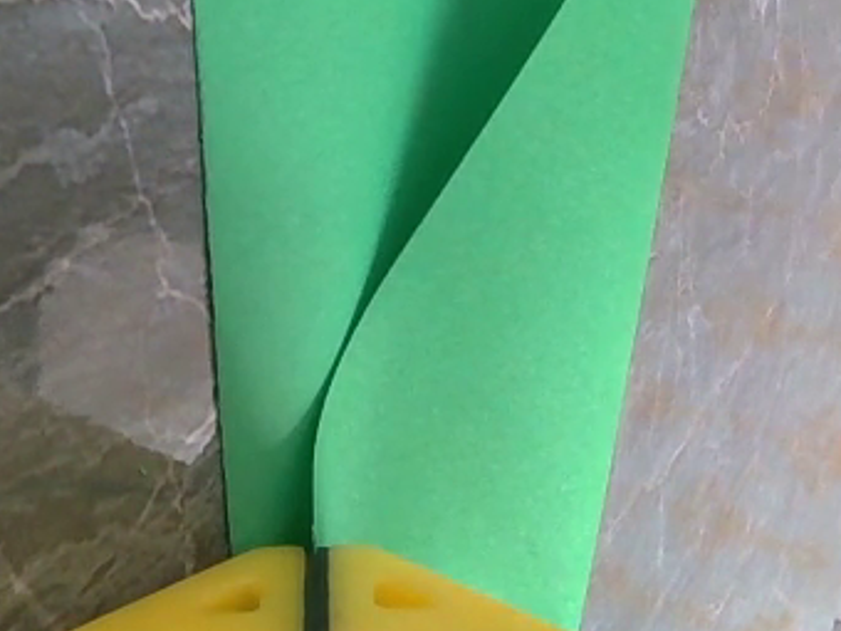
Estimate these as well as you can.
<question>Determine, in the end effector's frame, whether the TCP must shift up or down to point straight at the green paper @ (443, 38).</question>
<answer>up</answer>
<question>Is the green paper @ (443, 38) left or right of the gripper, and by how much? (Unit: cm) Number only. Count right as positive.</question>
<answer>+1.2</answer>
